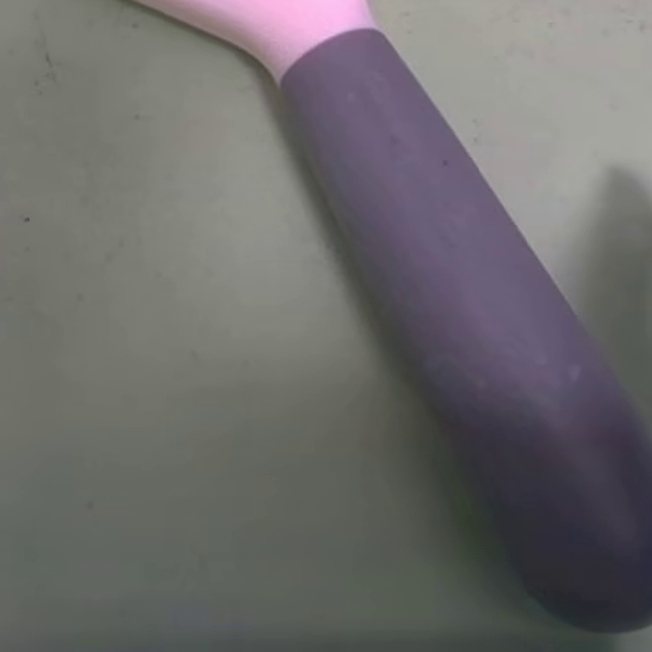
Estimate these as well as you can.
Query: Would the grey handle seen at (582,496) go between two walls 0.05m apart?
Result: yes
Query: length the grey handle seen at (582,496) please
Answer in a sentence.
Result: Lengthwise, the grey handle seen at (582,496) comes in at around 0.085m.
Query: How far off is the grey handle seen at (582,496) from whoever took this picture? Answer in a sentence.
Result: Measured from the camera, the grey handle seen at (582,496) is 0.109m away.
